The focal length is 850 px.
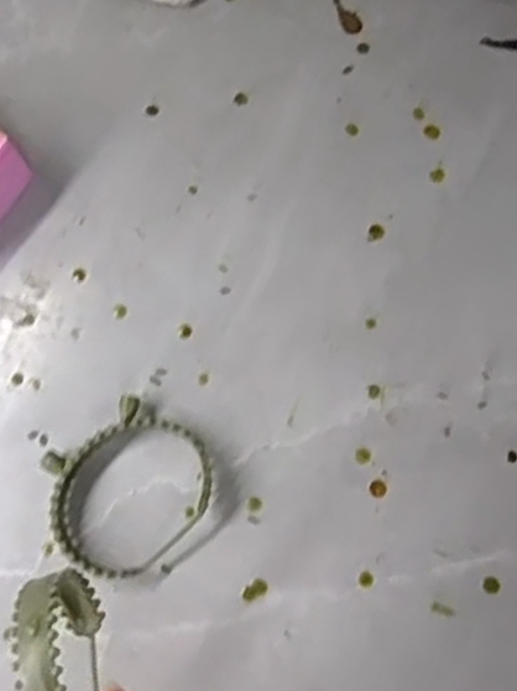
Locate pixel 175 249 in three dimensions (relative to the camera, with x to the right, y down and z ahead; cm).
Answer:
(-3.8, -4.4, 39.4)

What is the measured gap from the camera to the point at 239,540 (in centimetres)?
36.1

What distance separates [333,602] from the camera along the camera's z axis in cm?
35.1

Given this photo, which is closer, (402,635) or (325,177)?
(402,635)

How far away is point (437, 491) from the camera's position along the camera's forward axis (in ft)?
1.176

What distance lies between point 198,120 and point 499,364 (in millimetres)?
183

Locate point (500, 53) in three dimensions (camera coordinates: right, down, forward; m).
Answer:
(0.119, -0.143, 0.404)

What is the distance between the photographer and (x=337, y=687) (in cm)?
34.4

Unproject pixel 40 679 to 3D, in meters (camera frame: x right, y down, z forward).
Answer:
(-0.062, 0.095, 0.257)

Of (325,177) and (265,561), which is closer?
(265,561)

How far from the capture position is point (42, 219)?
40.2 centimetres

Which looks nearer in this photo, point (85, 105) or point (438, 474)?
point (438, 474)

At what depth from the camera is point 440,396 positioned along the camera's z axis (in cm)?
36.7

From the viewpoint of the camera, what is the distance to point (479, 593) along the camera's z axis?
0.347 m

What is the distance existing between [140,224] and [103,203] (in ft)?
0.068

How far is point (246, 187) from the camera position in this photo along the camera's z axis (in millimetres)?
396

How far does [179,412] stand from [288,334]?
5.8cm

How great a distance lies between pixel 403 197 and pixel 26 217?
0.175 m

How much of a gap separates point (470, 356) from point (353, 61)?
0.157m

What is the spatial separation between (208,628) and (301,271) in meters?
0.155

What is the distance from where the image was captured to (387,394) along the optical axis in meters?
0.369
